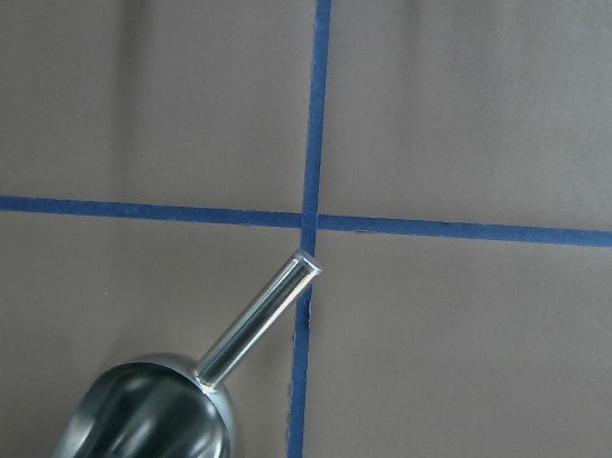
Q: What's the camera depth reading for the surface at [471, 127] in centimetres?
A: 33.9
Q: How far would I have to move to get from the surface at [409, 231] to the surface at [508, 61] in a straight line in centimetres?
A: 13.0
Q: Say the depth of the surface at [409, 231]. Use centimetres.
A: 34.0
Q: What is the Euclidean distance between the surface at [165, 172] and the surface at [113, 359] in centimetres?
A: 13.1
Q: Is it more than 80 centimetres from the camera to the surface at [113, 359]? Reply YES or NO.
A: NO
